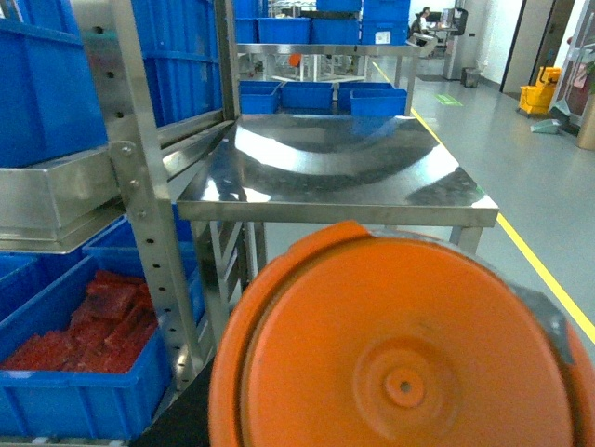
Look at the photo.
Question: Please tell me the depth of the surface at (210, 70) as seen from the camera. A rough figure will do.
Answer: 1104 millimetres

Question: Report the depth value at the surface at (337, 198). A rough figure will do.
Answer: 657 millimetres

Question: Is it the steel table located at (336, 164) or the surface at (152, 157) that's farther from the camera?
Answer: The steel table located at (336, 164)

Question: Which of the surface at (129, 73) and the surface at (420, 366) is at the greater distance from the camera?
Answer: The surface at (129, 73)

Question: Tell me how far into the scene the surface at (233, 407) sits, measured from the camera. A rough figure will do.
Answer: 93 millimetres

